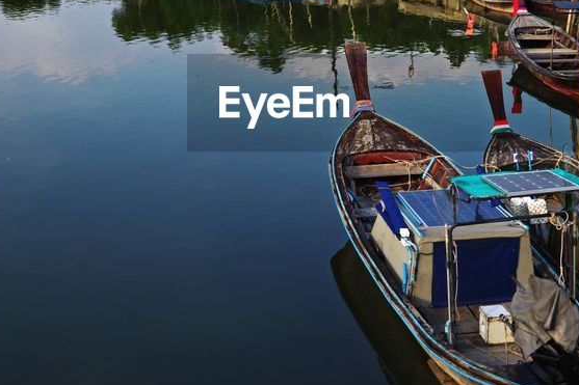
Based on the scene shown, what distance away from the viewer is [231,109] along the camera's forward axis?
2942 centimetres

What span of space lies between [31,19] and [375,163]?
35751mm

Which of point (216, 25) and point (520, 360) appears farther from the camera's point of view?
point (216, 25)

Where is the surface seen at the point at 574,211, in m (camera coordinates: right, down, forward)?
(4.19, 0.29, 12.93)

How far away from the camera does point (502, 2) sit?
4409 centimetres

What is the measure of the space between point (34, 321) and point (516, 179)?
8655mm

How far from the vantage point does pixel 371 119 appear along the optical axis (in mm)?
19748

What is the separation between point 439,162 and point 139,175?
888 cm

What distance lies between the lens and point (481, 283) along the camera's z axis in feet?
42.2

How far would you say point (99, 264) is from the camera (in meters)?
18.3

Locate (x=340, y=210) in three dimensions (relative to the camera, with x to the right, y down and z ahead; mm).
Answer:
(965, 322, 16863)

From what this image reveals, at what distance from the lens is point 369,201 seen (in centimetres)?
1751

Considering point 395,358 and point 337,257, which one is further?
point 337,257

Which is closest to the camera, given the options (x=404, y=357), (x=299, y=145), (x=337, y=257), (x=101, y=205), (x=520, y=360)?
(x=520, y=360)

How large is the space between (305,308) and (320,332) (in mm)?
876

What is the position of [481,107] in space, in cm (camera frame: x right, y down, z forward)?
(616, -271, 2818)

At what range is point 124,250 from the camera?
18.8 metres

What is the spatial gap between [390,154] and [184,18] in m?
32.6

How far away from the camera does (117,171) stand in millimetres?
23642

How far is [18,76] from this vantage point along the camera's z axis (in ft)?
116

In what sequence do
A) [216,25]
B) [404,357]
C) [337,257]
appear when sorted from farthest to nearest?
[216,25] > [337,257] > [404,357]

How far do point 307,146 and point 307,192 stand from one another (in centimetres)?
374
